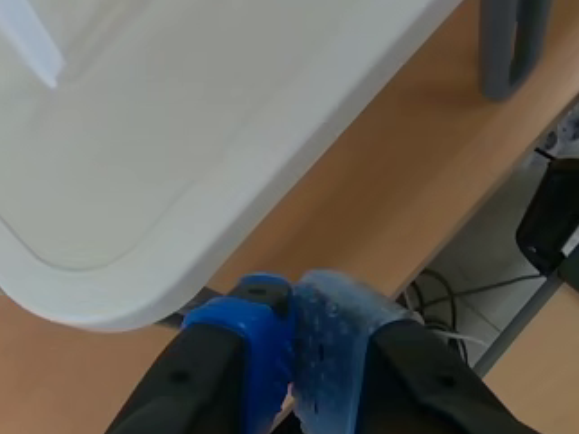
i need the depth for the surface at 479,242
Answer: approximately 95.4 cm
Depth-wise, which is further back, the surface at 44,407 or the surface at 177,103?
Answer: the surface at 44,407
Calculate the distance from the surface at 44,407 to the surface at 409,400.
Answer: approximately 47.6 cm
